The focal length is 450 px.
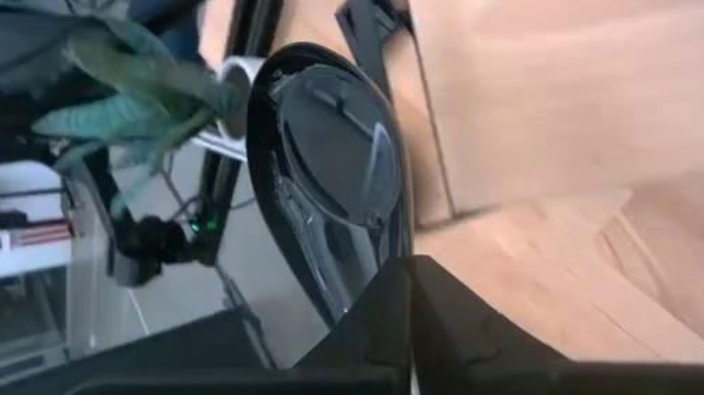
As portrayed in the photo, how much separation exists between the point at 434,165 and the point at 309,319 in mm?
1720

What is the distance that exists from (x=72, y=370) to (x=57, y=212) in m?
3.81

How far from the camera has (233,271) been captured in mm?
2513

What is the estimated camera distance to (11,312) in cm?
499.0

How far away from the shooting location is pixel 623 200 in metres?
0.27

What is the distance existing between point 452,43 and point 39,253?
606.8cm

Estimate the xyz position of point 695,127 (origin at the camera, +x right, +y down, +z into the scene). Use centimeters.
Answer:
(9.8, -2.0, 12.5)

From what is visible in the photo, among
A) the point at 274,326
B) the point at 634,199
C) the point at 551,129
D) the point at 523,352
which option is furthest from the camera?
the point at 274,326

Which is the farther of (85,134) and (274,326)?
(274,326)

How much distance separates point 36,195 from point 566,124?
5.75 meters

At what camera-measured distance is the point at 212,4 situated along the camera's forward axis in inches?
24.53

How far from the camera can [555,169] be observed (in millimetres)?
157

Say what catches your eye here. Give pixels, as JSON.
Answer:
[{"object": "black teardrop plate", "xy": [328, 184]}]

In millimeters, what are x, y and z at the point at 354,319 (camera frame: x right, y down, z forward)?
(1, 19, 72)

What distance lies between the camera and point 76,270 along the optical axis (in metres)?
5.21

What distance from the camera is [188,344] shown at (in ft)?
7.37

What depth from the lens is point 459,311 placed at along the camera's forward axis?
7.6cm

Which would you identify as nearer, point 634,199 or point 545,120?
point 545,120
